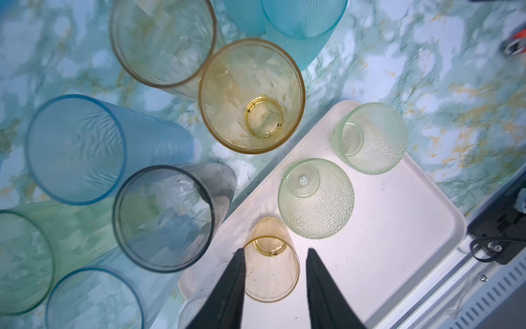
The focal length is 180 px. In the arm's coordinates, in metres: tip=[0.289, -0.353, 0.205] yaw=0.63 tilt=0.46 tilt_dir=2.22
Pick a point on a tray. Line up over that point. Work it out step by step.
Tray: pixel (404, 229)
Where the gripper would land: (273, 187)
Error right in the image ≈ 0.200 m
Error up in the image ≈ -0.060 m
Image right, in the arm's axes = (cos(yaw), sin(yaw)) = (cos(0.63), sin(0.63)) = (0.808, 0.589)
Image up, in the arm's axes = (-sin(yaw), cos(yaw)) = (-0.589, 0.808)
Move = error right × image right + error up × image up = 0.200 × (0.808, 0.589) + (-0.060) × (-0.589, 0.808) = (0.197, 0.069) m
Goal = tip + move = (0.289, -0.353) + (0.197, 0.069) = (0.486, -0.284) m
Length of the move = √(0.197² + 0.069²) = 0.209 m
Already lined up (within 0.02 m)? 0.209 ≥ 0.02, so no
